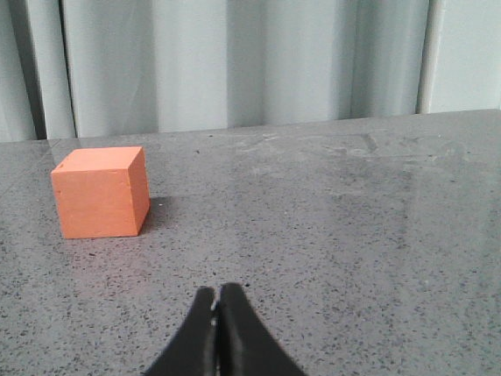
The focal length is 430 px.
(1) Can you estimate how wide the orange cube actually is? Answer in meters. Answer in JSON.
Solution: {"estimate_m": 0.079}
